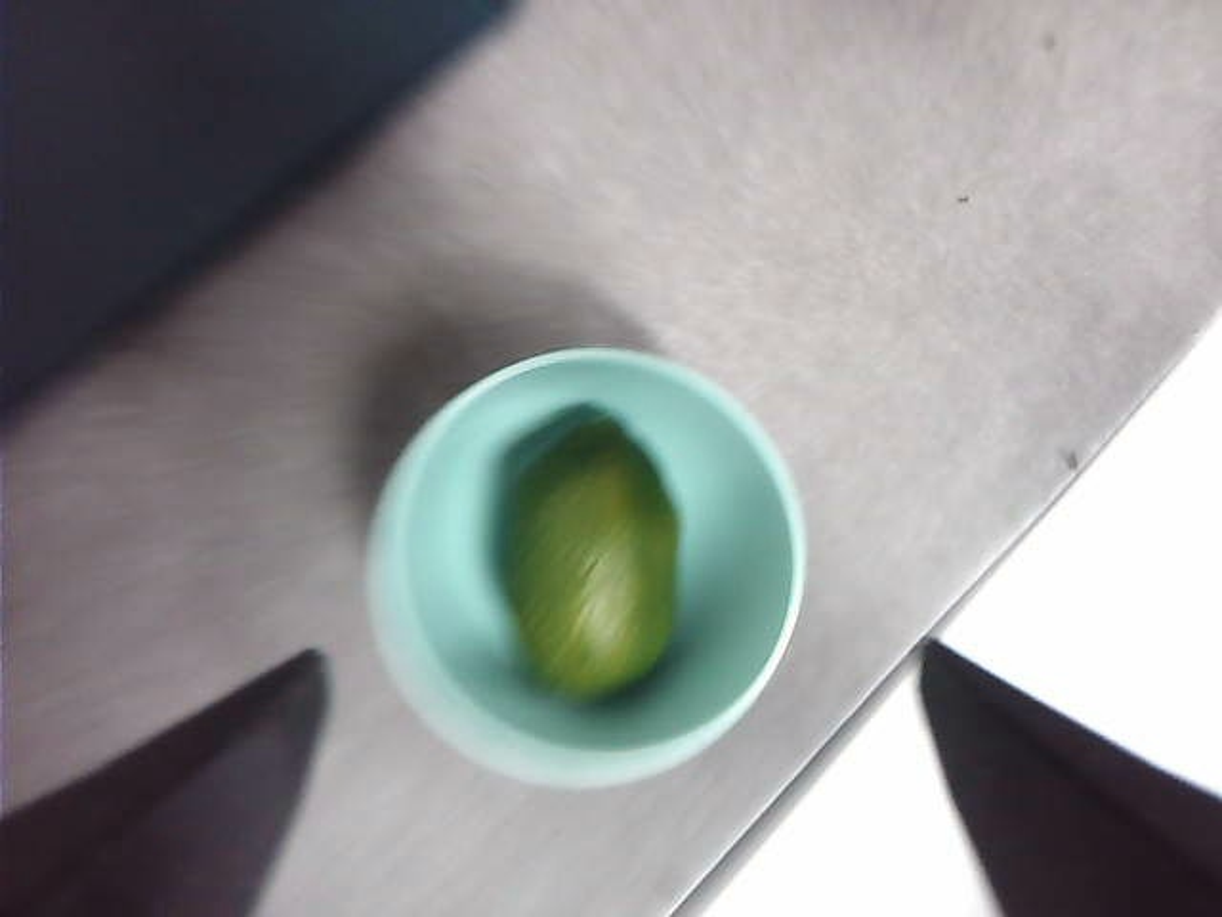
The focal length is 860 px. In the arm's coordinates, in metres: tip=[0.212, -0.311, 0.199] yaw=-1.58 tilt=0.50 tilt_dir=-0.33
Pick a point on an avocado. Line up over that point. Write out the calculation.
Avocado: pixel (592, 524)
Where the gripper would land: (552, 613)
Gap right in the picture: about 0.012 m
Gap up in the picture: about 0.026 m
Picture right, in the arm's axes = (cos(yaw), sin(yaw)) = (cos(-1.58), sin(-1.58)) = (-0.009, -1.000)
Picture up, in the arm's axes = (-sin(yaw), cos(yaw)) = (1.000, -0.009)
Move = gap right * picture right + gap up * picture up = 0.012 * (-0.009, -1.000) + 0.026 * (1.000, -0.009) = (0.026, -0.012) m
Goal = tip + move = (0.212, -0.311) + (0.026, -0.012) = (0.238, -0.323) m
Length of the move = sqrt(0.026^2 + (-0.012)^2) = 0.029 m
Lined up to begin with (within 0.02 m)? 0.029 >= 0.02, so no
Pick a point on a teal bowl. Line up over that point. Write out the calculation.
Teal bowl: pixel (451, 587)
Where the gripper would land: (552, 613)
Gap right in the picture: about -0.030 m
Gap up in the picture: about 0.008 m
Picture right, in the arm's axes = (cos(yaw), sin(yaw)) = (cos(-1.58), sin(-1.58)) = (-0.009, -1.000)
Picture up, in the arm's axes = (-sin(yaw), cos(yaw)) = (1.000, -0.009)
Move = gap right * picture right + gap up * picture up = -0.030 * (-0.009, -1.000) + 0.008 * (1.000, -0.009) = (0.008, 0.030) m
Goal = tip + move = (0.212, -0.311) + (0.008, 0.030) = (0.220, -0.281) m
Length of the move = sqrt(0.008^2 + 0.030^2) = 0.031 m
Lined up to begin with (within 0.02 m)? 0.031 >= 0.02, so no
